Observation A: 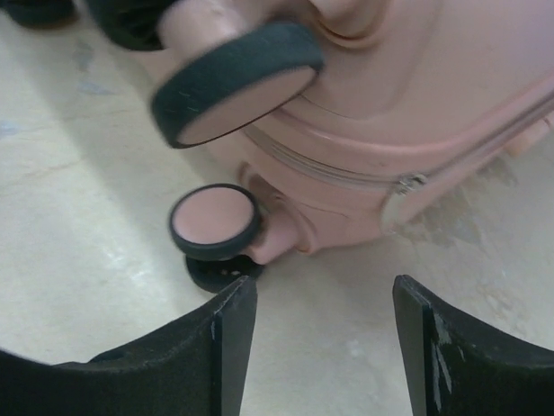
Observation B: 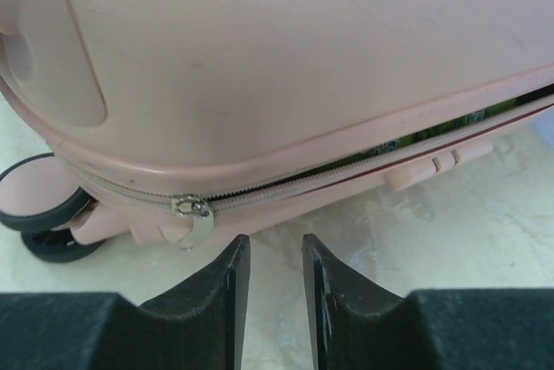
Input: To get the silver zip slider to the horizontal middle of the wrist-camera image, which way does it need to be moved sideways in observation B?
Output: Right.
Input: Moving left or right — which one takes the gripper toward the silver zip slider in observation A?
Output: Right.
